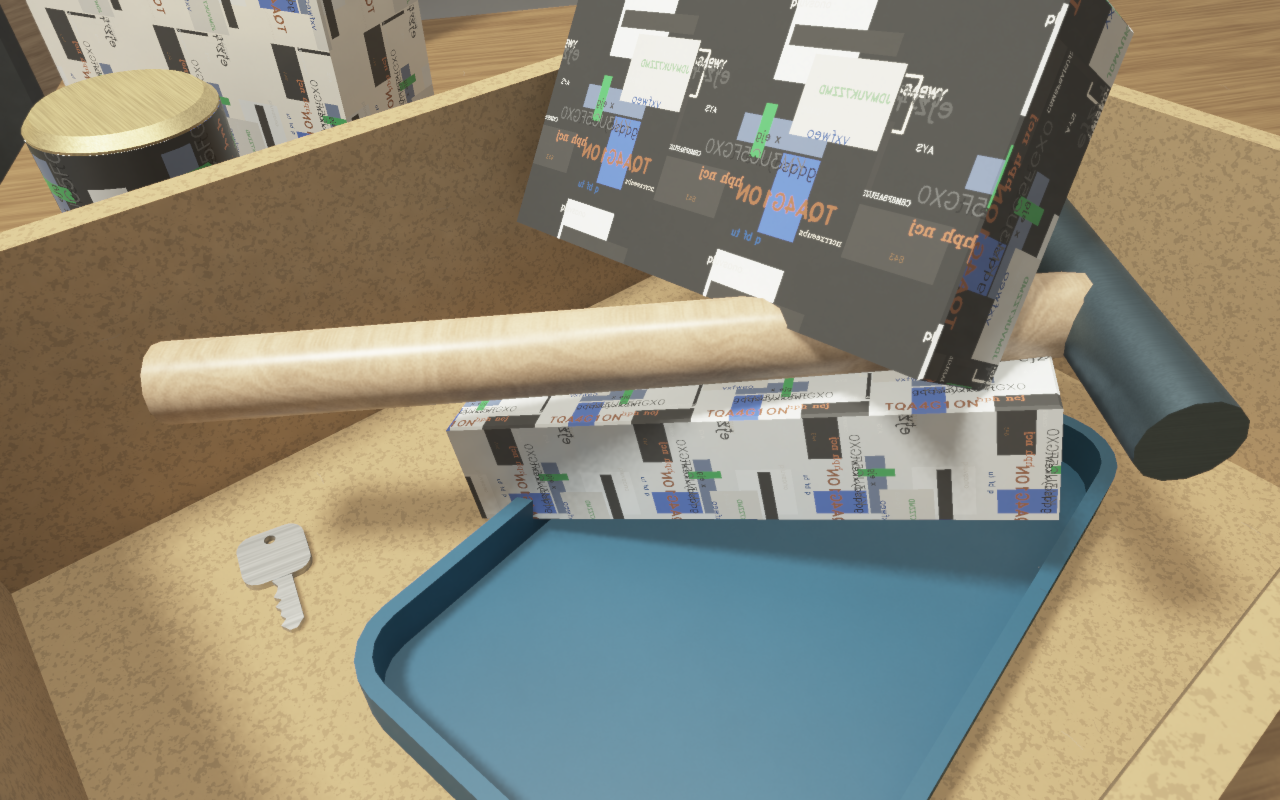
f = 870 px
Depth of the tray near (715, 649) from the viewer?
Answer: From the lens, the tray near (715, 649) is about 0.278 metres away.
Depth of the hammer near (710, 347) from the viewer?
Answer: From the lens, the hammer near (710, 347) is about 0.245 metres away.
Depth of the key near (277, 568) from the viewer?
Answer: From the lens, the key near (277, 568) is about 0.303 metres away.
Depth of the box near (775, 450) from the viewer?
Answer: From the lens, the box near (775, 450) is about 0.264 metres away.
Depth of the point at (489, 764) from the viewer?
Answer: From the lens, the point at (489, 764) is about 0.251 metres away.
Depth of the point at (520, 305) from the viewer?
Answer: From the lens, the point at (520, 305) is about 0.389 metres away.
